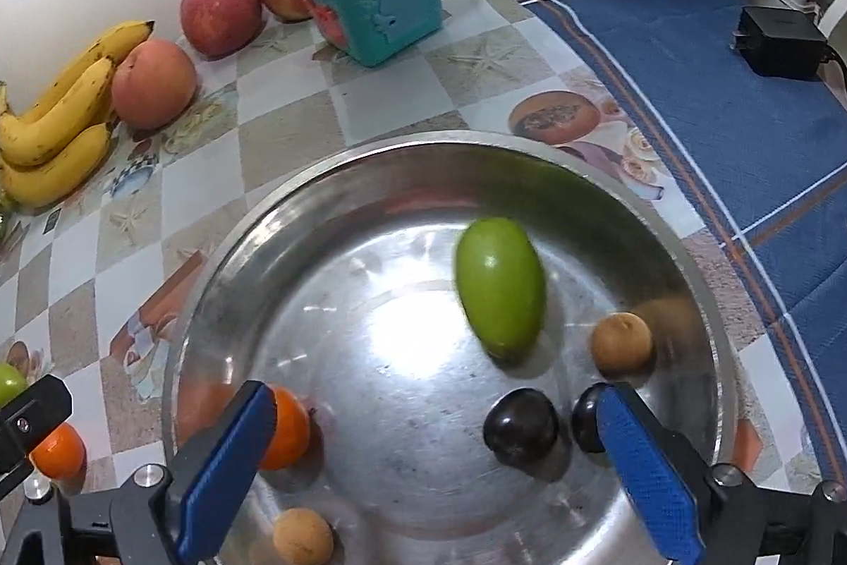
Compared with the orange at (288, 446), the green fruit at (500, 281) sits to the right in the photo.
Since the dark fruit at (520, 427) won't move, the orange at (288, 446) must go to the right in the image to meet it.
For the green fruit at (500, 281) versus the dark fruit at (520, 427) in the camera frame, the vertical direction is up.
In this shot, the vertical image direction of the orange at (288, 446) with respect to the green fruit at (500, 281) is down.
